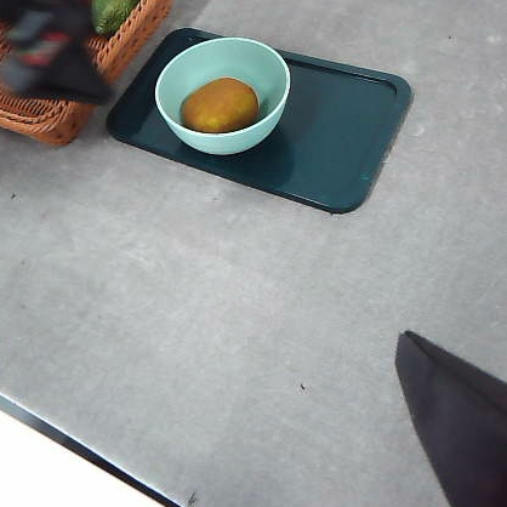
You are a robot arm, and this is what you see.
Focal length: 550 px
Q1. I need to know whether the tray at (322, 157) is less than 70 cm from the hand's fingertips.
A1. yes

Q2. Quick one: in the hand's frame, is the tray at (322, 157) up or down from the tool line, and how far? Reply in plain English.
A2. The gripper's vertical error to the tray at (322, 157), expressed in its own frame, is 5.4 cm down.

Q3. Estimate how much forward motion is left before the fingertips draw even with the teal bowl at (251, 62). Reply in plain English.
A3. Ignoring sideways offset, the teal bowl is ahead of the fingertips along the gripper's axis by 43.0 cm.

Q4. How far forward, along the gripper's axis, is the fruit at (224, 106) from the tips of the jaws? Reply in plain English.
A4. Along the gripper's pointing direction, the fruit at (224, 106) lies ahead of the fingertips by 38.5 cm.

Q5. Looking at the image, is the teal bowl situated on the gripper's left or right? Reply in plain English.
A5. To grasp the teal bowl, the jaws have to slide right.

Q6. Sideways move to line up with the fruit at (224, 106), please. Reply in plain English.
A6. The horizontal offset in the image from the tool tip to the fruit at (224, 106) is 2.6 cm to the right.

